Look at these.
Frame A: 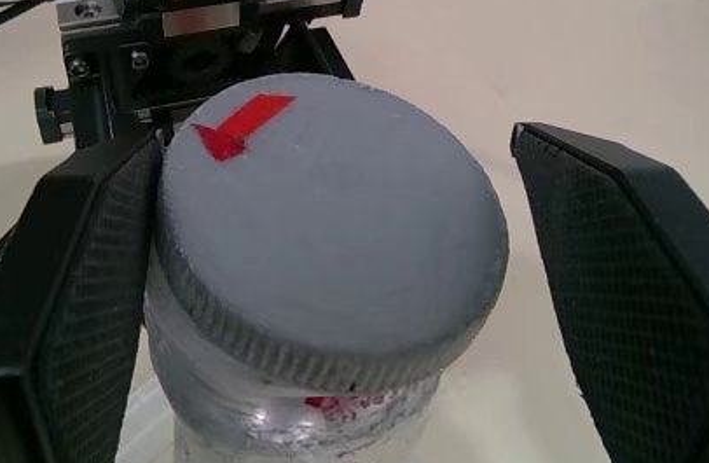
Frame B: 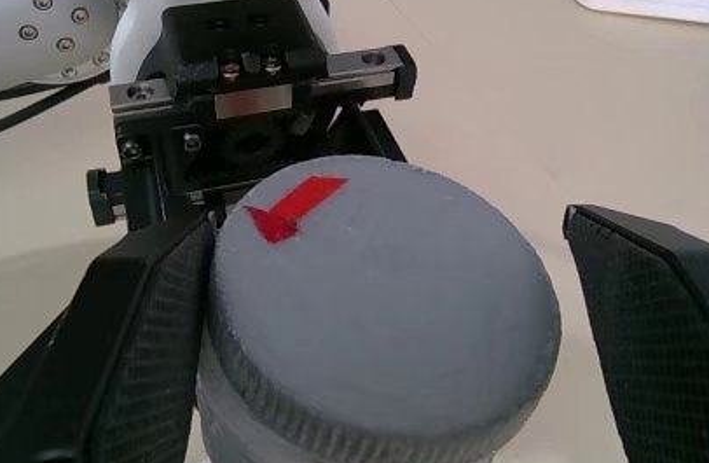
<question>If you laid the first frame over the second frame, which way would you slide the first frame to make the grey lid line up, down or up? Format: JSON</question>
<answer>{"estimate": "down"}</answer>
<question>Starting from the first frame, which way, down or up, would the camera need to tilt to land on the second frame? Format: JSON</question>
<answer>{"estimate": "up"}</answer>
